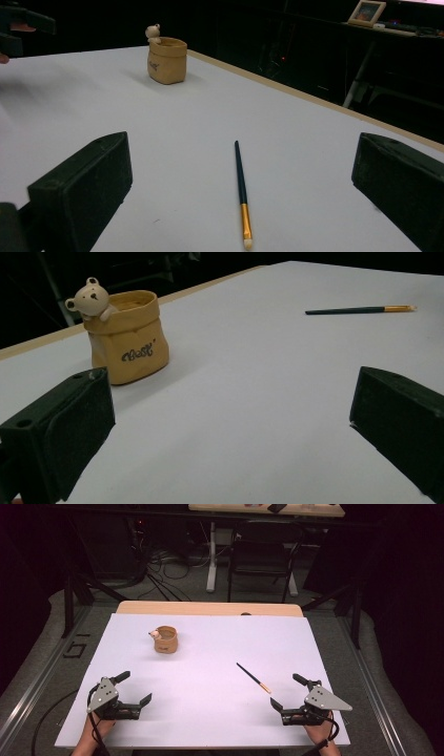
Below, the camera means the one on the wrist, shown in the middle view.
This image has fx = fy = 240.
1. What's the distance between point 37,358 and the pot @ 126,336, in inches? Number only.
7.1
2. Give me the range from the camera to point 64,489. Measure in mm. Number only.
62
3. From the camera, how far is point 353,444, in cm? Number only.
18.1
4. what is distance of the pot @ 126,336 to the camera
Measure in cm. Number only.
23.2
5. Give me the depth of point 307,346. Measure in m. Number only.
0.296
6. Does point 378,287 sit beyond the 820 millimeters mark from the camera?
No
